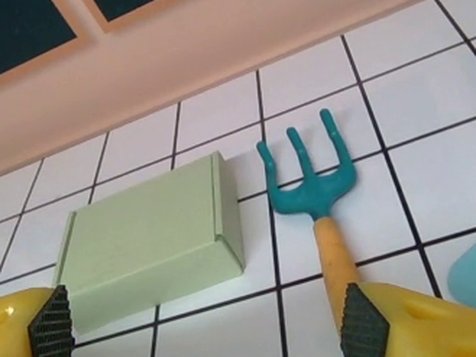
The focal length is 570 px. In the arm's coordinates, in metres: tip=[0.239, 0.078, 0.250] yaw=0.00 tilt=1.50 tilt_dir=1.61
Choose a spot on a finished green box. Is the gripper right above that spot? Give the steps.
Finished green box: pixel (156, 243)
Going straight down, the gripper lands: below the image
Gap right in the image ≈ -0.141 m
Gap up in the image ≈ 0.258 m
Image right, in the arm's axes = (cos(yaw), sin(yaw)) = (cos(0.00), sin(0.00)) = (1.000, 0.000)
Image up, in the arm's axes = (-sin(yaw), cos(yaw)) = (0.000, 1.000)
Move = gap right × image right + gap up × image up = -0.141 × (1.000, 0.000) + 0.258 × (0.000, 1.000) = (-0.141, 0.258) m
Goal = tip + move = (0.239, 0.078) + (-0.141, 0.258) = (0.098, 0.336) m
Length of the move = √((-0.141)² + 0.258²) = 0.294 m
Lined up (within 0.02 m)? 0.294 ≥ 0.02, so no
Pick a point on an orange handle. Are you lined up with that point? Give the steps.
Orange handle: pixel (330, 252)
Going straight down, the gripper lands: below the image
Gap right in the image ≈ -0.019 m
Gap up in the image ≈ 0.212 m
Image right, in the arm's axes = (cos(yaw), sin(yaw)) = (cos(0.00), sin(0.00)) = (1.000, 0.000)
Image up, in the arm's axes = (-sin(yaw), cos(yaw)) = (0.000, 1.000)
Move = gap right × image right + gap up × image up = -0.019 × (1.000, 0.000) + 0.212 × (0.000, 1.000) = (-0.019, 0.212) m
Goal = tip + move = (0.239, 0.078) + (-0.019, 0.212) = (0.220, 0.290) m
Length of the move = √((-0.019)² + 0.212²) = 0.213 m
Lined up (within 0.02 m)? 0.213 ≥ 0.02, so no
